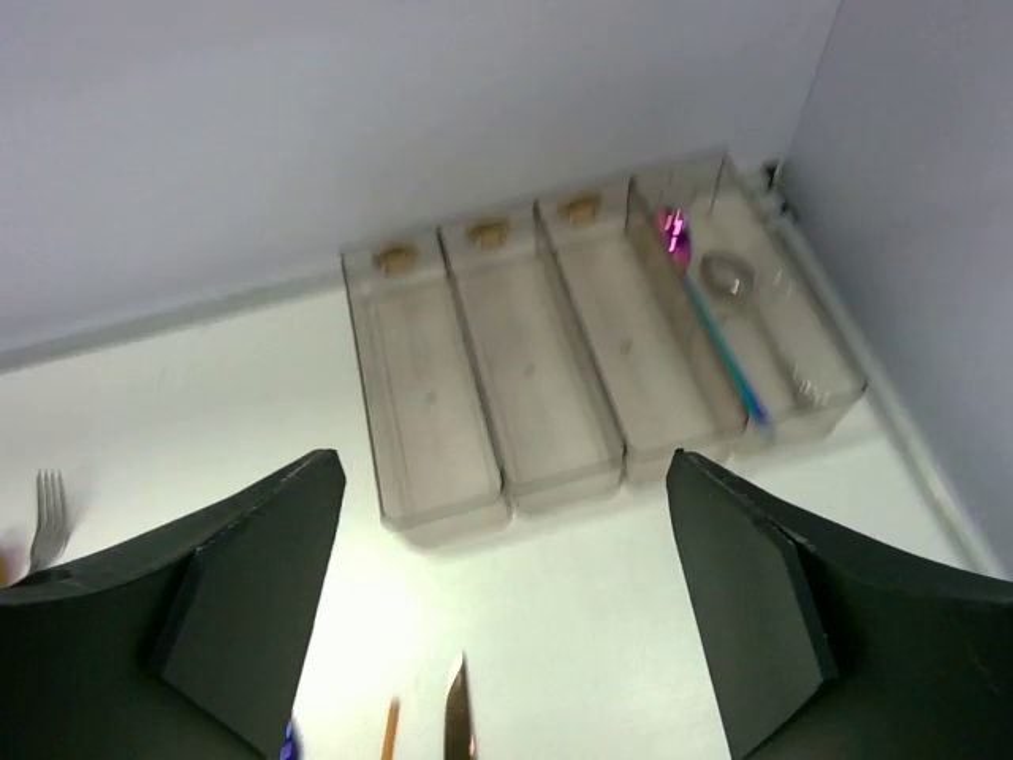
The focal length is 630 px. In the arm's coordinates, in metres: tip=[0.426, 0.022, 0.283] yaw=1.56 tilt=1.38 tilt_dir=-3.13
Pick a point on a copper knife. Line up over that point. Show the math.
Copper knife: pixel (459, 735)
Spot straight below the gripper: (551, 635)
Error right in the picture ≈ -0.056 m
Error up in the picture ≈ -0.056 m
Picture right, in the arm's axes = (cos(yaw), sin(yaw)) = (cos(1.56), sin(1.56)) = (0.011, 1.000)
Picture up, in the arm's axes = (-sin(yaw), cos(yaw)) = (-1.000, 0.011)
Move = error right × picture right + error up × picture up = -0.056 × (0.011, 1.000) + (-0.056) × (-1.000, 0.011) = (0.055, -0.057) m
Goal = tip + move = (0.426, 0.022) + (0.055, -0.057) = (0.481, -0.035) m
Distance to move = √(0.055² + (-0.057)²) = 0.079 m
Lined up before moving (within 0.02 m)? 0.079 ≥ 0.02, so no
